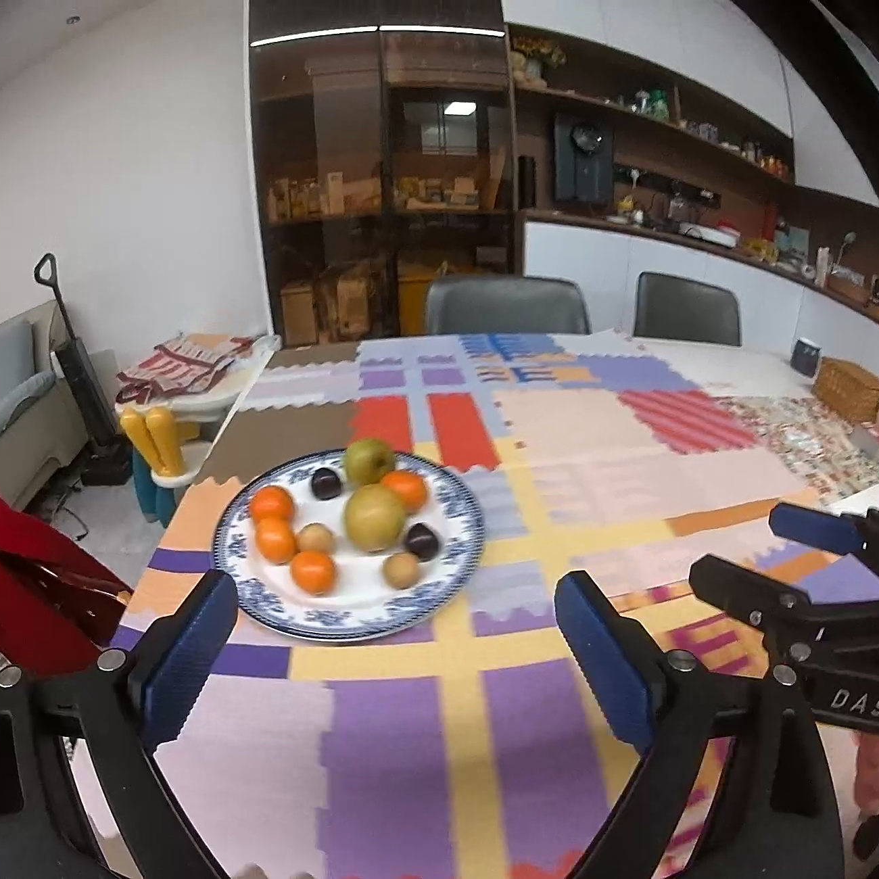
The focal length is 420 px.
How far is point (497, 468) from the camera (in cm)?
40.5
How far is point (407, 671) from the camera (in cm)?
23.3
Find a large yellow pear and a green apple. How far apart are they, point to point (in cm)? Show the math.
Large yellow pear: at (374, 518), depth: about 29.4 cm
Green apple: at (369, 462), depth: about 35.4 cm
Difference in the image plane: about 4.0 cm
Depth difference = 35.4 - 29.4 = 6.0 cm
Total distance = sqrt(difference in the image plane^2 + depth difference^2) = sqrt(4.0^2 + 6.0^2) = 7.2 cm
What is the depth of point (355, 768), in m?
0.180
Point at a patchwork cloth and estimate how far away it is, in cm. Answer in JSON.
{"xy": [604, 474], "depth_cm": 38.7}
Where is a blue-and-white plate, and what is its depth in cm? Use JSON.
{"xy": [456, 582], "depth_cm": 27.4}
